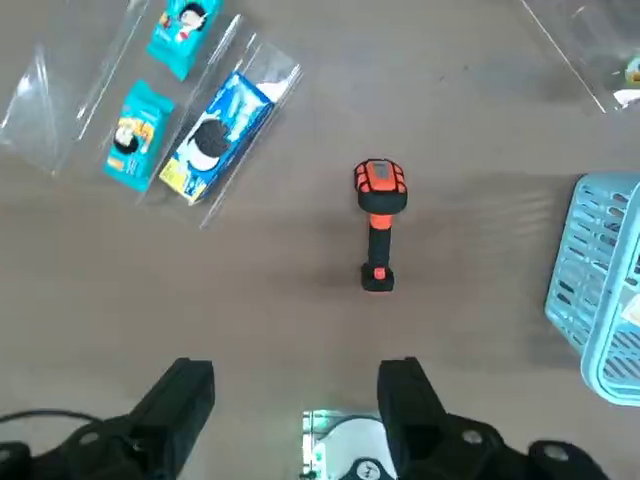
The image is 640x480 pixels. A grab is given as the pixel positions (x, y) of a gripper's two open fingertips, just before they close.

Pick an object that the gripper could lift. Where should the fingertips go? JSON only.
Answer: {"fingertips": [[361, 225], [395, 228]]}

